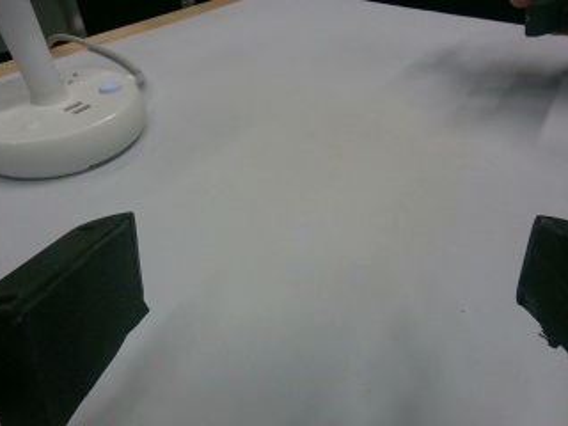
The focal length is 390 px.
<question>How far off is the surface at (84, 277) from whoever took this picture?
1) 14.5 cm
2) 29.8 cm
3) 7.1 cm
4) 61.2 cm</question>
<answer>3</answer>
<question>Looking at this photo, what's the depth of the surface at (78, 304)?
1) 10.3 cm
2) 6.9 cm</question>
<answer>2</answer>
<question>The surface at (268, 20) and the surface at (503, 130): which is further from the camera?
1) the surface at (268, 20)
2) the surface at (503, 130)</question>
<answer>1</answer>
